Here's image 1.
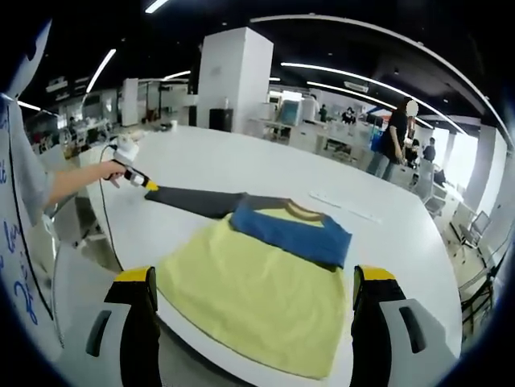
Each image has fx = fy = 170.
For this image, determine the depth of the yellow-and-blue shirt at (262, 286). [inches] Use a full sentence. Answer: In camera coordinates, the yellow-and-blue shirt at (262, 286) has a depth of 11.1in.
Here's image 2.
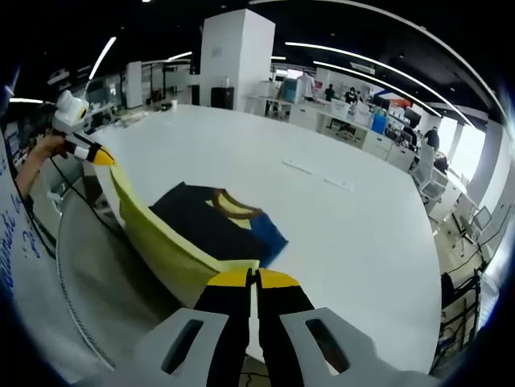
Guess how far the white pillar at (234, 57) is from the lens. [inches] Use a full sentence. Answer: The white pillar at (234, 57) sits 87.3in from the camera.
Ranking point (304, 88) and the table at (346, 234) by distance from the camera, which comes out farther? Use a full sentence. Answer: Of point (304, 88) and the table at (346, 234), the one with the larger depth is point (304, 88).
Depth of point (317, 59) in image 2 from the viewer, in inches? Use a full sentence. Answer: Looking through the camera, point (317, 59) in image 2 is about 176.8in away.
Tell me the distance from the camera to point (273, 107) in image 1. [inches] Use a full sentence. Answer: The distance from the camera to point (273, 107) in image 1 comes out to 99.5in.
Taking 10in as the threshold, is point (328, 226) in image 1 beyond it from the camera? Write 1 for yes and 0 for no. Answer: 1
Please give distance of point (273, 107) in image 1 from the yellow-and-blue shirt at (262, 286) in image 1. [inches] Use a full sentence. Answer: Measured in 3D, the distance from point (273, 107) in image 1 to the yellow-and-blue shirt at (262, 286) in image 1 is 108.9in.
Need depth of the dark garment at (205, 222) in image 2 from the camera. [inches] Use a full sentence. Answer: In camera coordinates, the dark garment at (205, 222) in image 2 has a depth of 15.1in.
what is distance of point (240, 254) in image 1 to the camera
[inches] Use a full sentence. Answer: The distance from the camera to point (240, 254) in image 1 is 13.6in.
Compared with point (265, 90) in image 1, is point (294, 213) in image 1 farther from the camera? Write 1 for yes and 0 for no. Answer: 0
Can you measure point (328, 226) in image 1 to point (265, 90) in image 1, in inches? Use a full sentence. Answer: Measured point to point, point (328, 226) in image 1 and point (265, 90) in image 1 are 138.0in apart.
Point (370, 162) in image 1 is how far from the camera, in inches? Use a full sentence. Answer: Point (370, 162) in image 1 is at a depth of 76.3in.
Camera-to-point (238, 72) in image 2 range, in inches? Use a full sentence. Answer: From the lens, point (238, 72) in image 2 is about 92.3in away.
